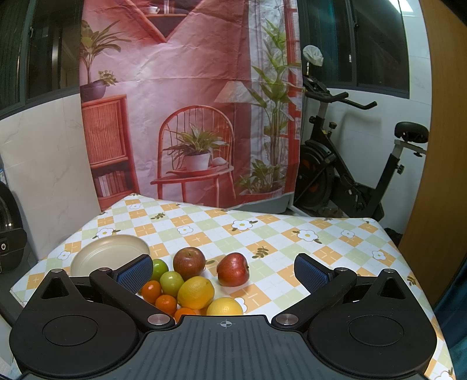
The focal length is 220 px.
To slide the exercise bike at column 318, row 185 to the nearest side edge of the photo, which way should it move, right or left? Right.
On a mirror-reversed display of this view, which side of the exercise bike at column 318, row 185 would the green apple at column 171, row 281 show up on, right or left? Right.
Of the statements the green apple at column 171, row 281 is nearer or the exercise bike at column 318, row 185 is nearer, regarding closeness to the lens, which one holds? The green apple is nearer.
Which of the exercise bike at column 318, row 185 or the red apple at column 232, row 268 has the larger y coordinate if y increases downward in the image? The red apple.
